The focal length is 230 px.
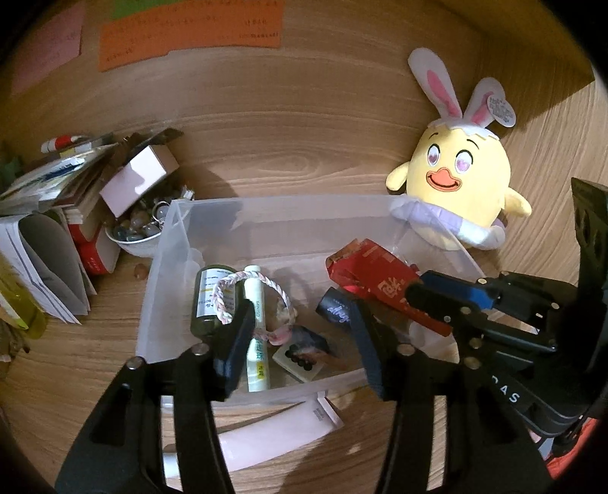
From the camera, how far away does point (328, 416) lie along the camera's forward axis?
136 mm

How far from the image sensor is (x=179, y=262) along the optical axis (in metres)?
0.172

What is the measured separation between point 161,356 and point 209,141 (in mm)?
230

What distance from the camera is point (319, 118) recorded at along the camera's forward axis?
0.844ft

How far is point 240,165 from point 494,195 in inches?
12.41

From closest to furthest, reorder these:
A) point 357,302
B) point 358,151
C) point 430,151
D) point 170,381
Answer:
point 170,381, point 357,302, point 430,151, point 358,151

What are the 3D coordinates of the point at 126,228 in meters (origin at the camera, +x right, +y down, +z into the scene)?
(-0.171, -0.016, 0.178)

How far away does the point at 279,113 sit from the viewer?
240 millimetres

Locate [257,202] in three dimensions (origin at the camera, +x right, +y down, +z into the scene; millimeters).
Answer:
(-40, -37, 197)

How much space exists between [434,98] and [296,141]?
20.5 cm

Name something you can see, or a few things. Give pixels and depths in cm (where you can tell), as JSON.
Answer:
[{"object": "red carton", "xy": [375, 278], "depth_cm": 20.1}, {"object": "braided bracelet", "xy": [227, 292]}, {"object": "clear plastic bin", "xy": [265, 212]}, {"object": "yellow bunny-eared plush", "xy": [459, 190], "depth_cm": 22.2}, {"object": "pink tube", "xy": [265, 433], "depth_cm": 12.0}]

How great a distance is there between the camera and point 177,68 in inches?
6.49

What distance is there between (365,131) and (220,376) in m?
0.316

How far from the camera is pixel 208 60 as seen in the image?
0.172m

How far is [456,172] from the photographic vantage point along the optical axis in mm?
221

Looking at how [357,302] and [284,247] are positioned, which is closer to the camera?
[357,302]

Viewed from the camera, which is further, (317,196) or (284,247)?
(284,247)

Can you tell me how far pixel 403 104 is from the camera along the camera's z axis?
0.264m
